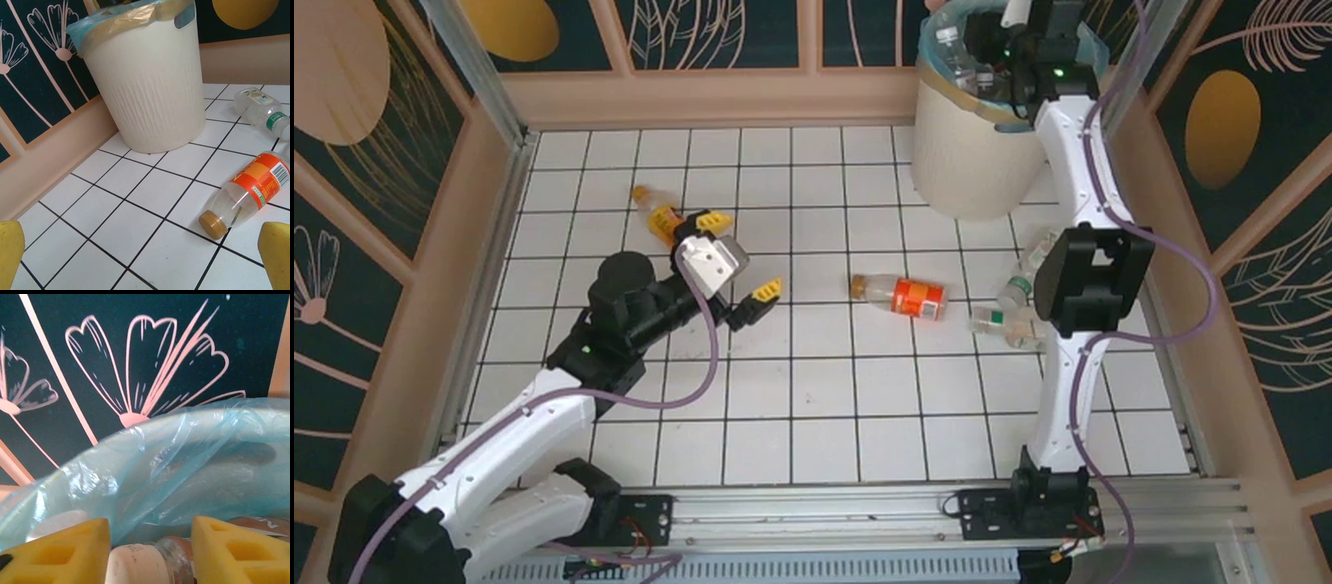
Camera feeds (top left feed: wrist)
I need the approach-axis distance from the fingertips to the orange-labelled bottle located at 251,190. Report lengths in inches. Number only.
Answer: 8
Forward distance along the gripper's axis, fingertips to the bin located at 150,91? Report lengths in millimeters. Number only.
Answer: 389
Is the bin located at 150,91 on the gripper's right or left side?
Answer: right
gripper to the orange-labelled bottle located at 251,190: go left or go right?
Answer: right
